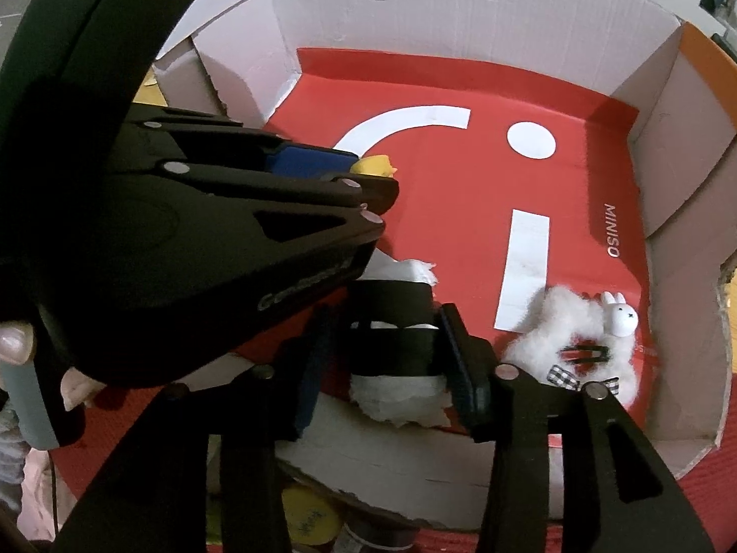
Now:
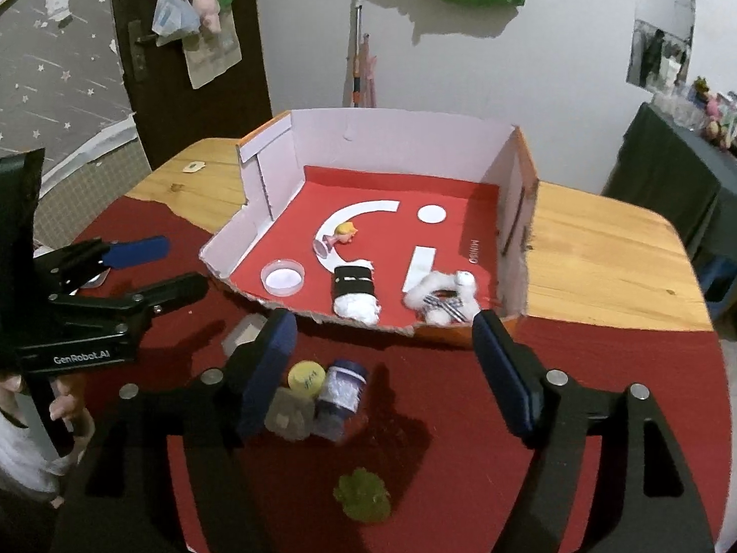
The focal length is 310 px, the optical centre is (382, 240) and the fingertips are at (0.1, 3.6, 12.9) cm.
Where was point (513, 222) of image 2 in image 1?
[686, 196]
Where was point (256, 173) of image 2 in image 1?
[195, 71]
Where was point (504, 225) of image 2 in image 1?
[655, 186]
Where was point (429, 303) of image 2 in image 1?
[562, 387]
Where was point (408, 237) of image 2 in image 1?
[496, 184]
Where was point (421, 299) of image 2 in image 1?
[544, 374]
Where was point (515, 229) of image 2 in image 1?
[689, 210]
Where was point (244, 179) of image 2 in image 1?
[165, 84]
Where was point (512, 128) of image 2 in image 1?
[677, 22]
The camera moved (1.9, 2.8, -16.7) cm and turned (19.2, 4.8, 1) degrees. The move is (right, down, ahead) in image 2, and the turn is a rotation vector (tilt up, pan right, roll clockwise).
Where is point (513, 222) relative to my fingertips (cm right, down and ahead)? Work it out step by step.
Match in image 1: (686, 196)
Lens distortion: too large to triangulate
Depth by eye ~ 27.0 cm
Right of the camera ~ 12.2 cm
Down from the camera ~ -1.7 cm
Offset = (right, down, depth) - fingertips = (12.2, -1.7, 27.0) - (0.1, 3.6, 12.9) = (12.1, -5.3, 14.1) cm
Between the fingers? no
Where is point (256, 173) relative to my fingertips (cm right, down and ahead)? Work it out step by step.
Match in image 1: (195, 71)
Lens distortion: too large to triangulate
Depth by eye ~ 31.3 cm
Right of the camera ~ -13.7 cm
Down from the camera ~ -7.4 cm
Offset = (right, down, depth) - fingertips = (-13.7, -7.4, 31.3) - (0.1, 3.6, 12.9) = (-13.8, -11.0, 18.4) cm
Between the fingers? no
